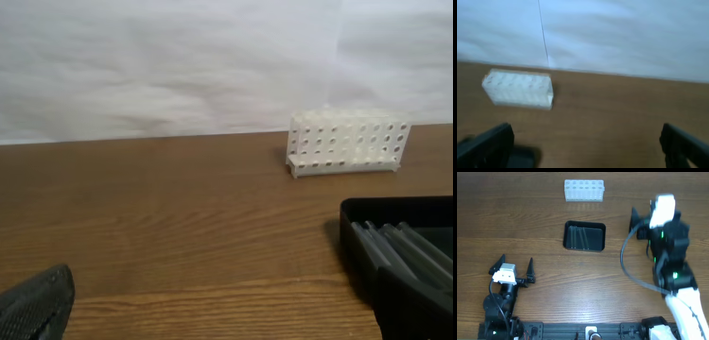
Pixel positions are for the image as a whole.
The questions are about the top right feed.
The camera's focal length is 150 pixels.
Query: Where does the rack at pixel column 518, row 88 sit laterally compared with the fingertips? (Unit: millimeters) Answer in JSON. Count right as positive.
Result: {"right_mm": -190}
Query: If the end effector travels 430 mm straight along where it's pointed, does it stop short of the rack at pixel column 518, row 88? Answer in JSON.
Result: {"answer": false}
